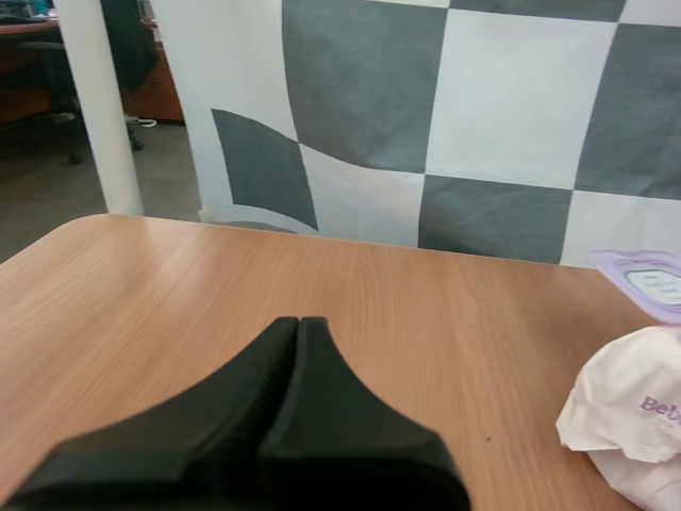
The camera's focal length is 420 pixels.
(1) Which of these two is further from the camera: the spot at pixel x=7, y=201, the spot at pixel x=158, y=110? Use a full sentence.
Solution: Of the two, the spot at pixel x=7, y=201 and the spot at pixel x=158, y=110, the farther is the spot at pixel x=158, y=110.
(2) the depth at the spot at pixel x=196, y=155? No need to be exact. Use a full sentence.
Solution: Relative to the camera, the spot at pixel x=196, y=155 sits at a depth of 0.5 m.
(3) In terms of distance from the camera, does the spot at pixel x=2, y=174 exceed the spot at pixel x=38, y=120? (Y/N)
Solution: N
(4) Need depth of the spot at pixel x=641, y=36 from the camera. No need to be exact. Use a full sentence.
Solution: The spot at pixel x=641, y=36 appears at a camera distance of 0.4 m.
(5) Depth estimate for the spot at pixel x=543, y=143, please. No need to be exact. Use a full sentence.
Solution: The camera is separated from the spot at pixel x=543, y=143 by 0.4 m.
